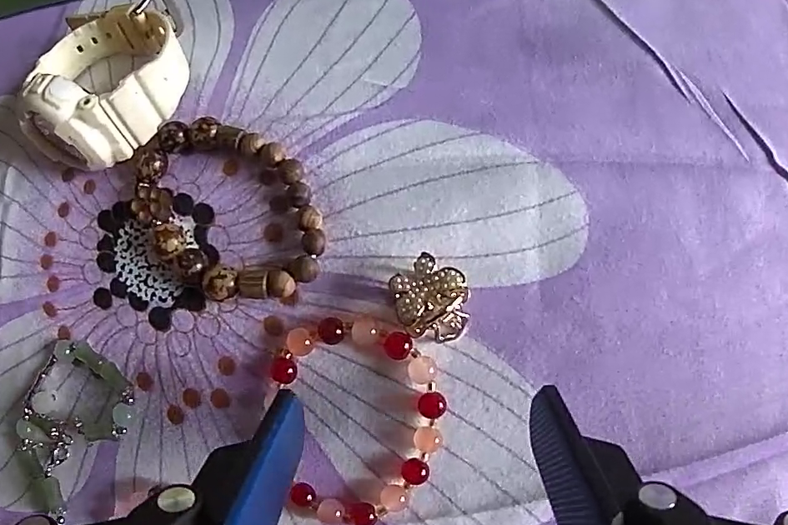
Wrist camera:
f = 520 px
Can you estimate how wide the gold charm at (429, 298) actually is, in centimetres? Roughly 2.1 centimetres
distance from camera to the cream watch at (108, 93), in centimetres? Roughly 12.6 centimetres
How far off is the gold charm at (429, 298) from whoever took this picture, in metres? Roughly 0.138 metres
